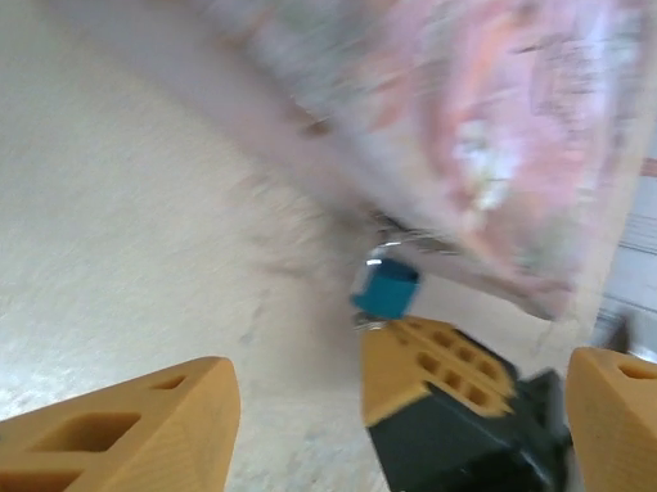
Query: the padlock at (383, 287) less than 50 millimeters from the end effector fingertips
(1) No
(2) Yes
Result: (1)
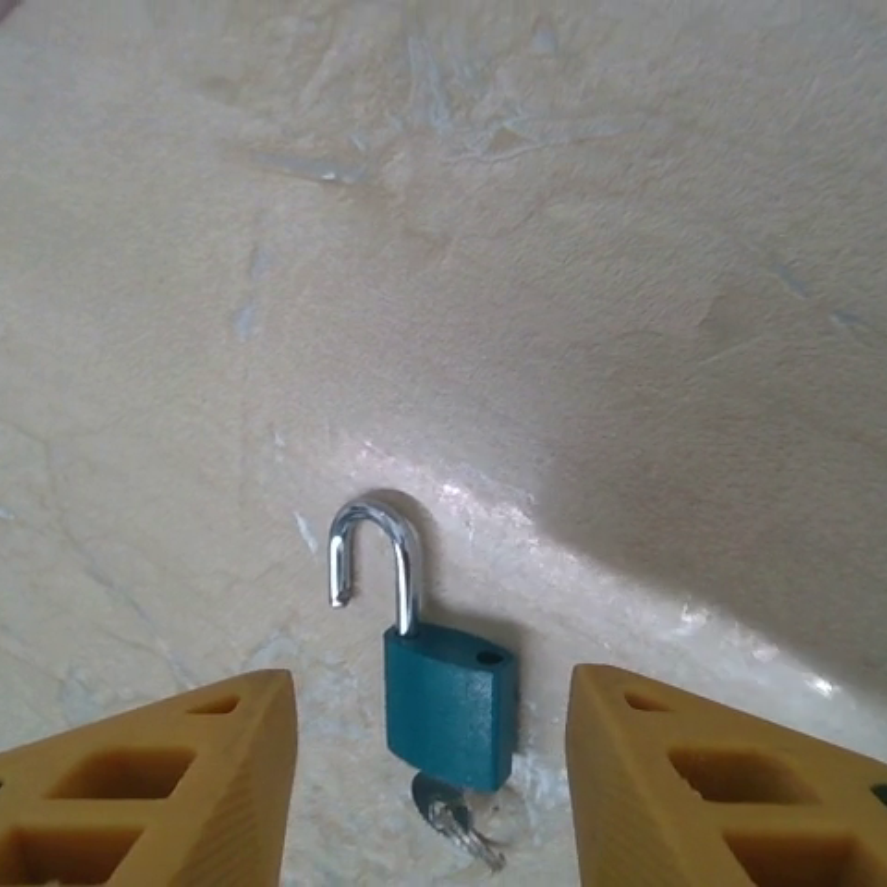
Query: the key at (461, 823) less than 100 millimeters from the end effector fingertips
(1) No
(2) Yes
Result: (2)
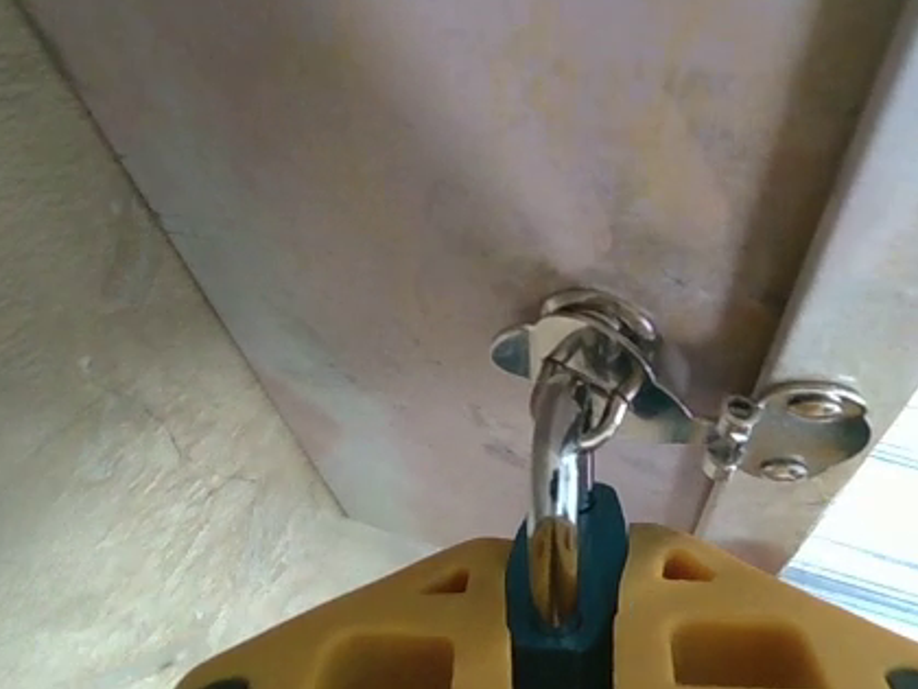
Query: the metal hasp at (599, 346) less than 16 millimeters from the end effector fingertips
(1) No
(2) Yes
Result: (1)
